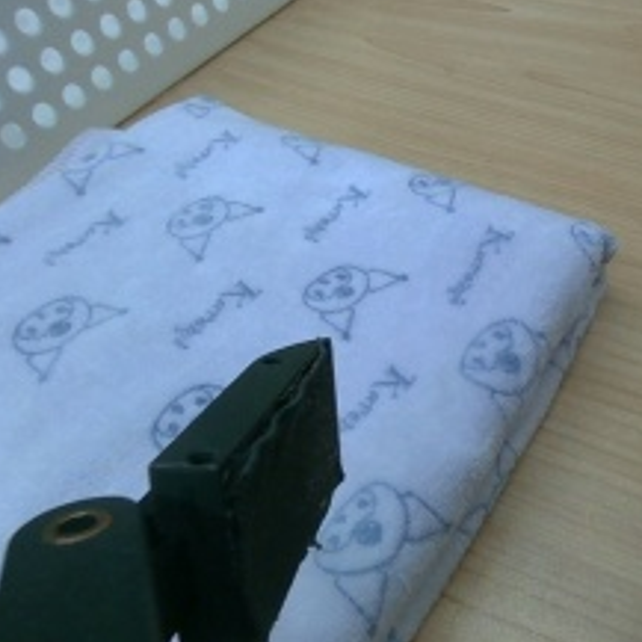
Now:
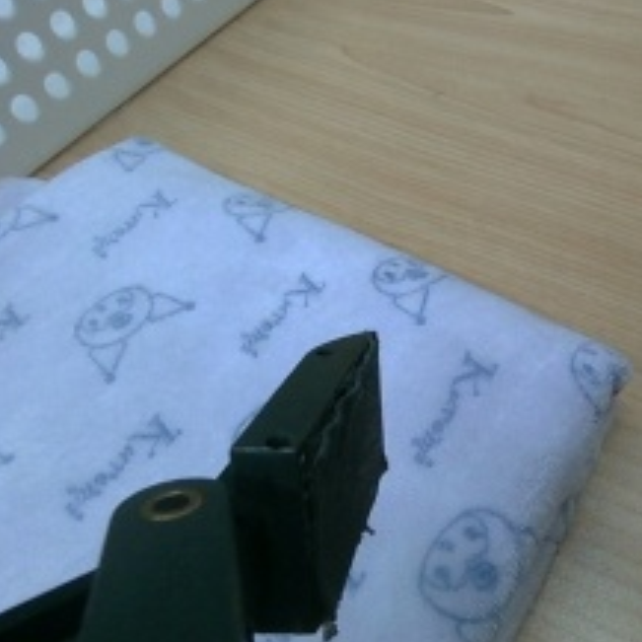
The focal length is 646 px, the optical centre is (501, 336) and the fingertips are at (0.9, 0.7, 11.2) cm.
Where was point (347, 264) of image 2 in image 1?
[387, 177]
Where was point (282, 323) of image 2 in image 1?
[337, 219]
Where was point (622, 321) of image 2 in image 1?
[610, 226]
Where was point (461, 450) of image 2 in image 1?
[488, 288]
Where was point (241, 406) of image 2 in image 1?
[307, 275]
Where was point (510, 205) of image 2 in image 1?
[514, 150]
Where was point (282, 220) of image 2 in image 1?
[331, 149]
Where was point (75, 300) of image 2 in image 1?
[164, 207]
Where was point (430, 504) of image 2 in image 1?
[463, 328]
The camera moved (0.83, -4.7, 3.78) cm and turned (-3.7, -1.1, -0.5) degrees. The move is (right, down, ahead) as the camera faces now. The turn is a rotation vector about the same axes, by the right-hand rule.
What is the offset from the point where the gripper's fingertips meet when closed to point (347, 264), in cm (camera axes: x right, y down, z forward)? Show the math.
Match in image 1: (387, 177)
Lens distortion: small
With the camera's turn undone = (387, 177) rotated by (3.7, 1.1, 0.5) degrees = (399, 132)
Parallax in y = 132 - 264 = -132 px
Pixels from centre = 132 - 336 = -204 px
Depth = (focal length * move down - pixels from centre * move ahead) / parallax = (646 * (-4.7) - (-204) * 3.78) / (-132) = (-3036.2 - (-771.12)) / (-132) = -2265.08 / (-132) = 17.2 cm
Right of the camera = (x - centre x) * depth / focal length = (347 - 501) * 17.2 / 646 = -4.1 cm
Down from the camera = (y - centre y) * depth / focal length = (264 - 336) * 17.2 / 646 = -1.9 cm
Offset = (right, down, depth) - fingertips = (-4.1, -1.9, 17.2) - (0.9, 0.7, 11.2) = (-5.0, -2.6, 6.0) cm
If I closed now, would that point be between the fingertips? no
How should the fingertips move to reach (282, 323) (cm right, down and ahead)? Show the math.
Match in image 1: (337, 219)
Lens distortion: small
With the camera's turn undone = (337, 219) rotated by (3.7, 1.1, 0.5) degrees = (349, 175)
Parallax in y = 175 - 323 = -148 px
Pixels from centre = 175 - 336 = -161 px
Depth = (focal length * move down - pixels from centre * move ahead) / parallax = (646 * (-4.7) - (-161) * 3.78) / (-148) = (-3036.2 - (-608.58)) / (-148) = -2427.62 / (-148) = 16.4 cm
Right of the camera = (x - centre x) * depth / focal length = (282 - 501) * 16.4 / 646 = -5.6 cm
Down from the camera = (y - centre y) * depth / focal length = (323 - 336) * 16.4 / 646 = -0.3 cm
Offset = (right, down, depth) - fingertips = (-5.6, -0.3, 16.4) - (0.9, 0.7, 11.2) = (-6.5, -1.0, 5.2) cm
If I closed now, would that point be between the fingertips? no
